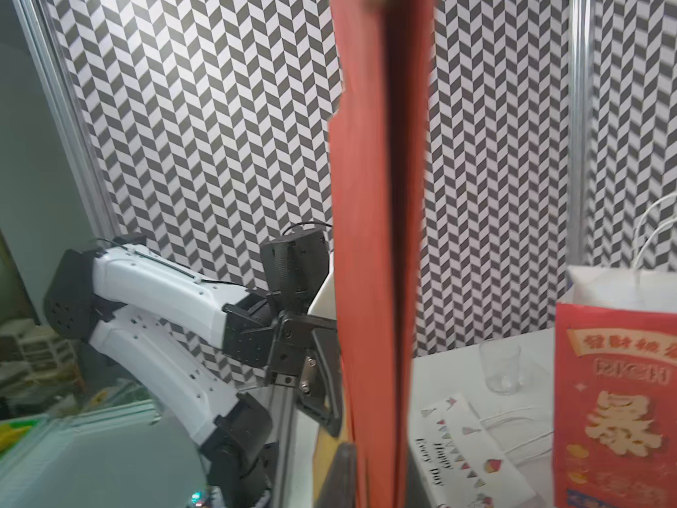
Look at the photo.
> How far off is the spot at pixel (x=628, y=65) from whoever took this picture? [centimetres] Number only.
57
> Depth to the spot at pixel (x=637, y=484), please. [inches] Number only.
13
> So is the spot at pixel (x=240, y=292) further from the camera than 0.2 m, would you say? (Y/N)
Y
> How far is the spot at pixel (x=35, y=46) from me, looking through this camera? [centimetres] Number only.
58
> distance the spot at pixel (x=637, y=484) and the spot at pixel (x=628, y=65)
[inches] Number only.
24
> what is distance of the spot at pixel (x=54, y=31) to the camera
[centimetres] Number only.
60
